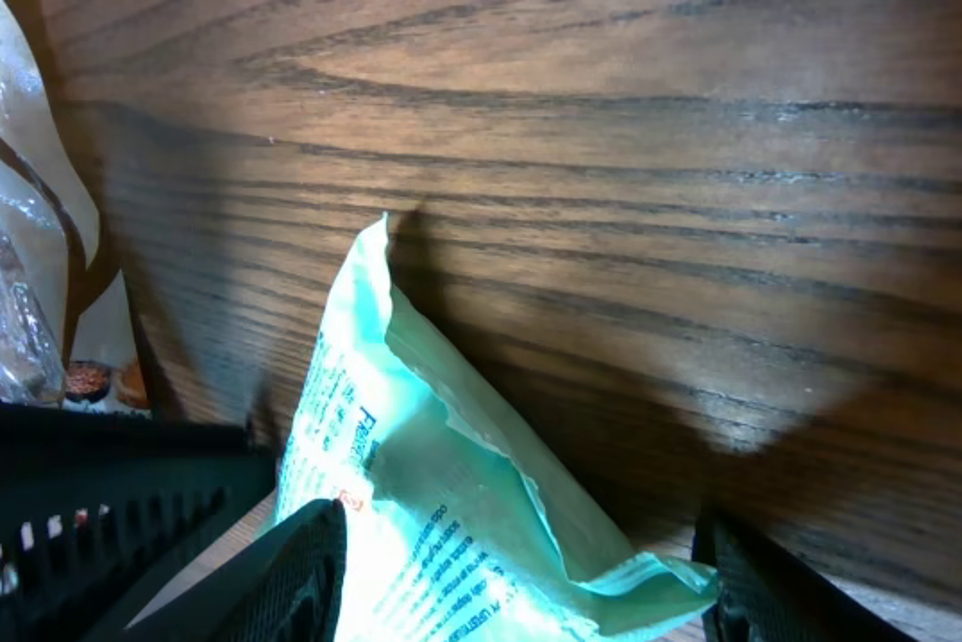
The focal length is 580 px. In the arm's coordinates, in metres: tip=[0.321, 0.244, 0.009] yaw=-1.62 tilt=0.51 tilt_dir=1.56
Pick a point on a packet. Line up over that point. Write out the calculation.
Packet: at (490, 560)
Where the gripper would land: (523, 532)
Gap right in the image ~ -0.003 m
Gap up in the image ~ -0.003 m
Image right, in the arm's axes = (cos(yaw), sin(yaw)) = (cos(-1.62), sin(-1.62)) = (-0.049, -0.999)
Image up, in the arm's axes = (-sin(yaw), cos(yaw)) = (0.999, -0.049)
Move = gap right * image right + gap up * image up = -0.003 * (-0.049, -0.999) + (-0.003) * (0.999, -0.049) = (-0.003, 0.003) m
Goal = tip + move = (0.321, 0.244) + (-0.003, 0.003) = (0.318, 0.247) m
Distance to move = sqrt((-0.003)**2 + 0.003**2) = 0.004 m
Lined up before moving (within 0.02 m)? 0.004 < 0.02, so yes
